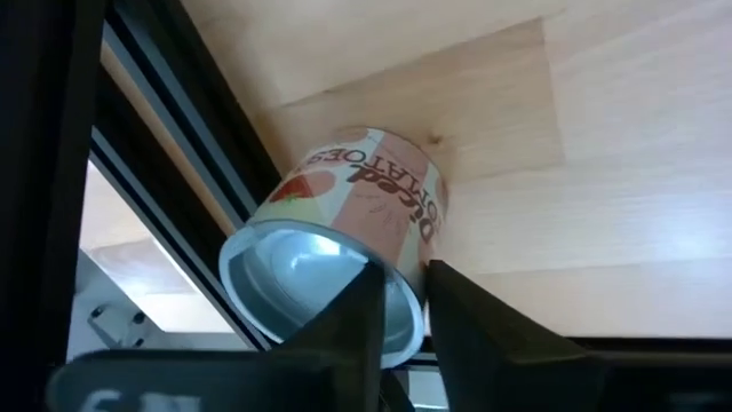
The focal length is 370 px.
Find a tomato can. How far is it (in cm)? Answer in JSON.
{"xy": [342, 234], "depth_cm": 9.4}
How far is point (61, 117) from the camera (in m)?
0.089
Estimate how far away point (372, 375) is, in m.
0.070
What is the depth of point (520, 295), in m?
0.166
